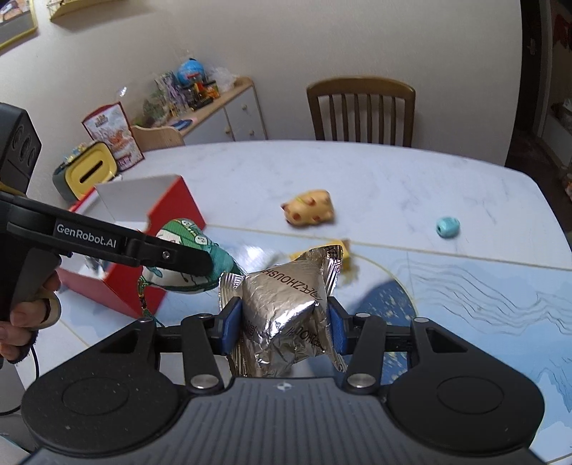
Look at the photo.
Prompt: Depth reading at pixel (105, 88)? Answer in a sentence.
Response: Pixel (105, 88) is at a depth of 0.733 metres.

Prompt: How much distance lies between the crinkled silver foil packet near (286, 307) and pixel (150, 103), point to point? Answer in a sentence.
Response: Going straight from the crinkled silver foil packet near (286, 307) to pixel (150, 103) covers 1.077 metres.

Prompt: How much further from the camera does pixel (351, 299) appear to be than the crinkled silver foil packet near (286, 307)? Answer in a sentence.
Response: The additional distance from the camera to pixel (351, 299), beyond the crinkled silver foil packet near (286, 307), is 0.188 metres.

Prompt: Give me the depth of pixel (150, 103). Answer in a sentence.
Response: The depth of pixel (150, 103) is 0.869 metres.

